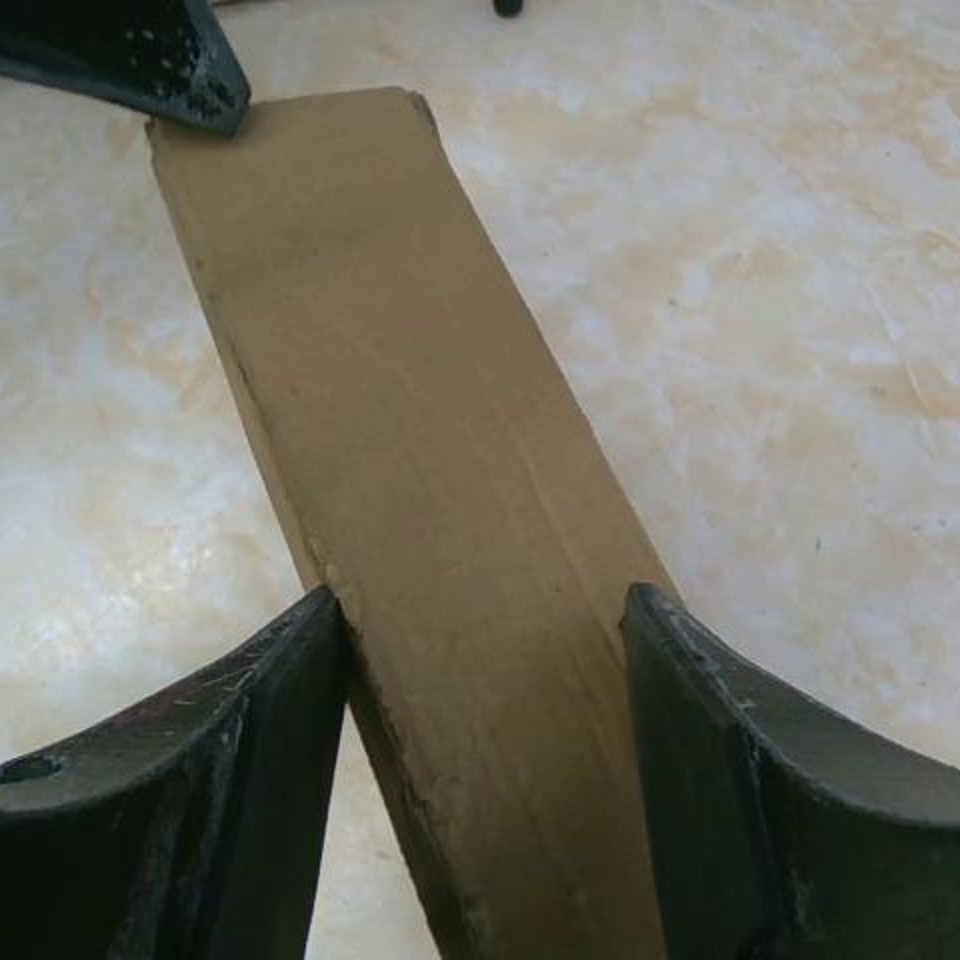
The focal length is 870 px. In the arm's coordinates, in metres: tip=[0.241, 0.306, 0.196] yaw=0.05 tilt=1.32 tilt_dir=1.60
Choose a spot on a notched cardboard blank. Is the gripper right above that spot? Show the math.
Notched cardboard blank: pixel (449, 499)
Spot straight below the gripper: (487, 605)
Error right in the picture ≈ -0.007 m
Error up in the picture ≈ 0.017 m
Picture right, in the arm's axes = (cos(yaw), sin(yaw)) = (cos(0.05), sin(0.05)) = (0.999, 0.050)
Picture up, in the arm's axes = (-sin(yaw), cos(yaw)) = (-0.050, 0.999)
Move = error right · picture right + error up · picture up = -0.007 · (0.999, 0.050) + 0.017 · (-0.050, 0.999) = (-0.008, 0.017) m
Goal = tip + move = (0.241, 0.306) + (-0.008, 0.017) = (0.233, 0.323) m
Distance to move = √((-0.008)² + 0.017²) = 0.019 m
Lined up (within 0.02 m)? 0.019 < 0.02, so yes
